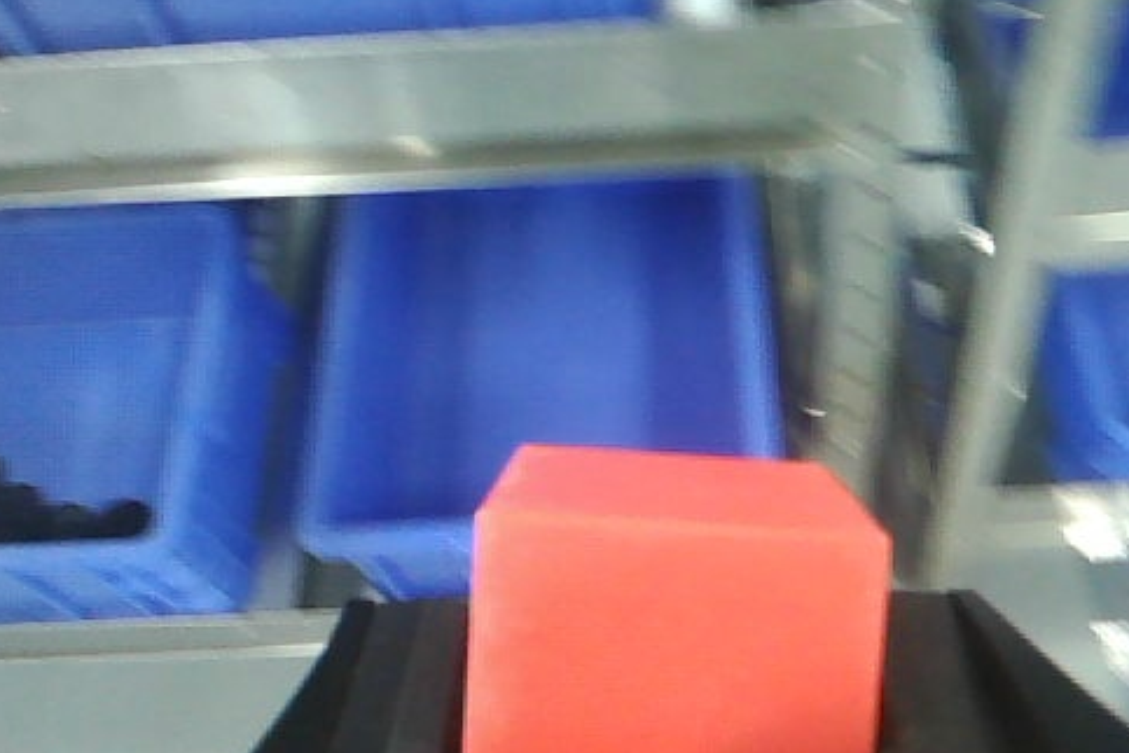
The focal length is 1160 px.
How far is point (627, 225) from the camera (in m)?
1.10
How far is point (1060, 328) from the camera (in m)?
1.08
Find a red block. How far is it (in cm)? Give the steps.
Position in the image: (676, 653)
Opposite edges: (468, 673), (876, 696)
Size in the image = √((876 - 468)² + (696 - 673)²) = 409 px
Actual size ≈ 3.4 cm
Depth = focal length × actual size / size in the image = 1160 × 3.4 / 409 = 9.6 cm
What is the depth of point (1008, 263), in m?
0.73
